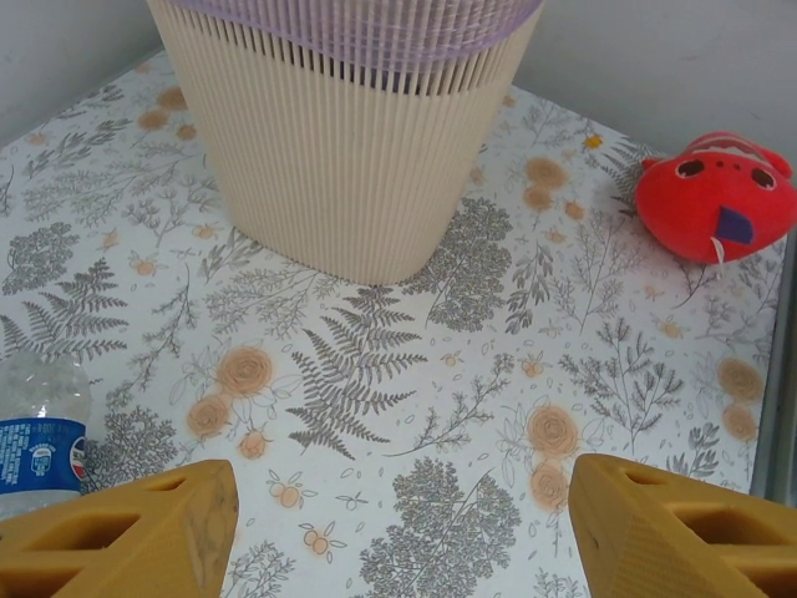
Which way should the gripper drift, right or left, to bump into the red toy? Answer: right
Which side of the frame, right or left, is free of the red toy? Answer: left
